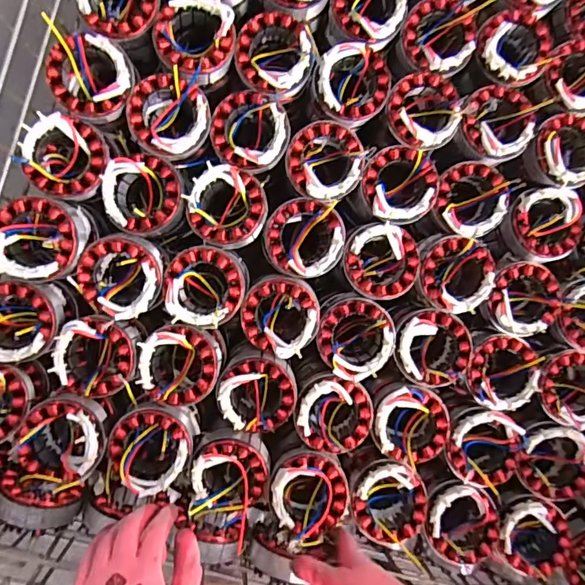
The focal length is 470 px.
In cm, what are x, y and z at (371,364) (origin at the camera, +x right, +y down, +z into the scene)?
(8.7, 7.9, 52.1)

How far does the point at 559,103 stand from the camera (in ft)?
1.81

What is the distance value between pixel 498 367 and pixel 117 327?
0.48 m

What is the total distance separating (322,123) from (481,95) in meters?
0.19

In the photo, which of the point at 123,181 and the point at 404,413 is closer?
the point at 123,181

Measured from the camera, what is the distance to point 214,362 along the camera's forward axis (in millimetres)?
499

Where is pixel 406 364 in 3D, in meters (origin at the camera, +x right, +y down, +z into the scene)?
(0.127, 0.081, 0.530)

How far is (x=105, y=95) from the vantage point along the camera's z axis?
0.47 meters

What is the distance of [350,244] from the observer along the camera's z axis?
52.3cm

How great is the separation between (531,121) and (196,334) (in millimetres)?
451

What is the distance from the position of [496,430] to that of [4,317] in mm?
573

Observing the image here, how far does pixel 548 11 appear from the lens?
558 millimetres

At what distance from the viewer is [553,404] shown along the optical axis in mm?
556

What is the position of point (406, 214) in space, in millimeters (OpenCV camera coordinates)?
(127, -87, 521)

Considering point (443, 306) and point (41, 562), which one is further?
point (443, 306)

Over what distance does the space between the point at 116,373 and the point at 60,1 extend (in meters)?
0.39

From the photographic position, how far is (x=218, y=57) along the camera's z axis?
49.3 centimetres

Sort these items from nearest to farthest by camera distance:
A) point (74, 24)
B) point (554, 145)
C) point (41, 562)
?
point (41, 562) < point (74, 24) < point (554, 145)

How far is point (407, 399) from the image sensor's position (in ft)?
1.74

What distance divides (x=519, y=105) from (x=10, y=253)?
0.59 metres

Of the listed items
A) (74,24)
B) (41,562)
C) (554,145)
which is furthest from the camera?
(554,145)

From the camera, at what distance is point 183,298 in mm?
512

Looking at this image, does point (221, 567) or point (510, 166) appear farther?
point (510, 166)
